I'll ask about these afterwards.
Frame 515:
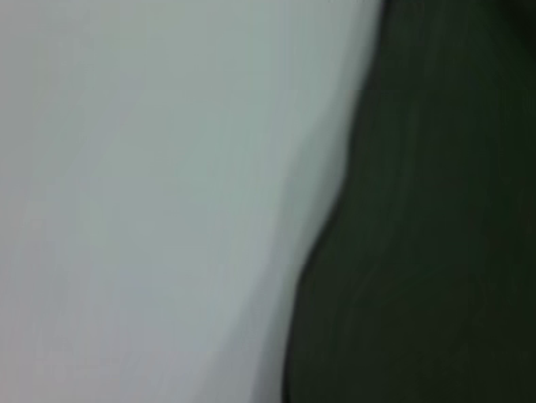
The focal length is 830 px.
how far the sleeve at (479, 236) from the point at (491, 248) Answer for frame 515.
5 mm.
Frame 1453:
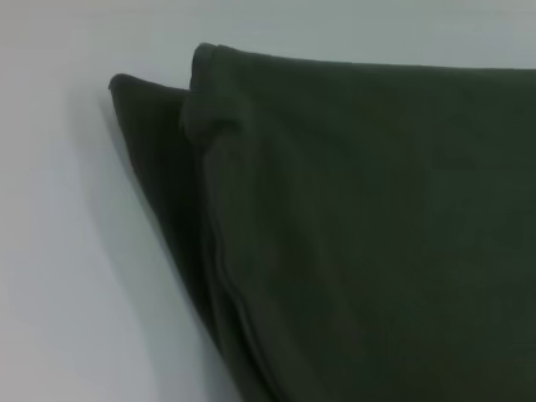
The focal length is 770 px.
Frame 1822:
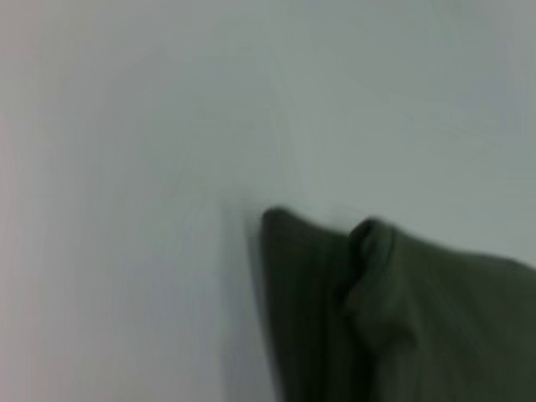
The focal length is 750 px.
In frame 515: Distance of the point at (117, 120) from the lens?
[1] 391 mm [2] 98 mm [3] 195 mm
3
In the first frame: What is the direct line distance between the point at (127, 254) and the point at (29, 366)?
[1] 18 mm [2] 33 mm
2
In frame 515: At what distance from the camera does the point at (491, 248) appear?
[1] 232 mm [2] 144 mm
1
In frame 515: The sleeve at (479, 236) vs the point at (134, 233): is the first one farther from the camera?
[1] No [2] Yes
2
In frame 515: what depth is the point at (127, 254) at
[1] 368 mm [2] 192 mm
2
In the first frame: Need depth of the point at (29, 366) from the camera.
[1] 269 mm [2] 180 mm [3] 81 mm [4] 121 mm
2
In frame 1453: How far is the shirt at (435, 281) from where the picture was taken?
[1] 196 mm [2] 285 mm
2
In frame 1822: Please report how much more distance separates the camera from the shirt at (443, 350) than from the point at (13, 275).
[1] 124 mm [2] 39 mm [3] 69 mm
3
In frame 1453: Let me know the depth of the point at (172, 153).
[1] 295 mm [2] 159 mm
1
